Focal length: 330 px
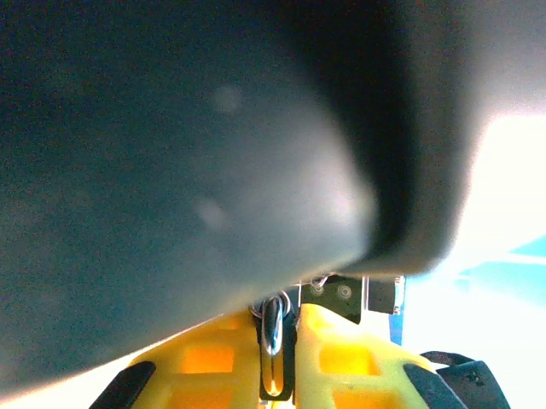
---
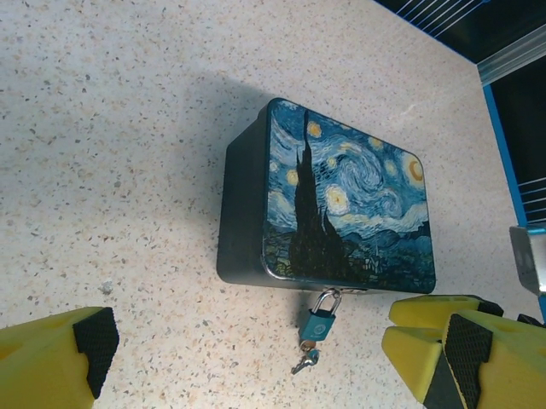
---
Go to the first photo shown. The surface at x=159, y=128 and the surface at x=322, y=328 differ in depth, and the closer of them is the surface at x=159, y=128.
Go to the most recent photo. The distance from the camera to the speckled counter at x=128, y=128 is 25 cm.
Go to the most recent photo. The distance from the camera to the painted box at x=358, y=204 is 25 cm.
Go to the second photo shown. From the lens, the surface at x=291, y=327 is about 28 cm away.
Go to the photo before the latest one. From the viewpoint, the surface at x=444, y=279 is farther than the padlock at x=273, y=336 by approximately 54 cm.
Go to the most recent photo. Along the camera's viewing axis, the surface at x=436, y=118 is 52 cm out.
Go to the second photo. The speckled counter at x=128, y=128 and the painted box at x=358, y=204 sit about 18 cm from each other.
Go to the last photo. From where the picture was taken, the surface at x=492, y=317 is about 8 cm away.
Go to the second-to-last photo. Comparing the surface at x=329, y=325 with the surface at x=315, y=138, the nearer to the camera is the surface at x=315, y=138.
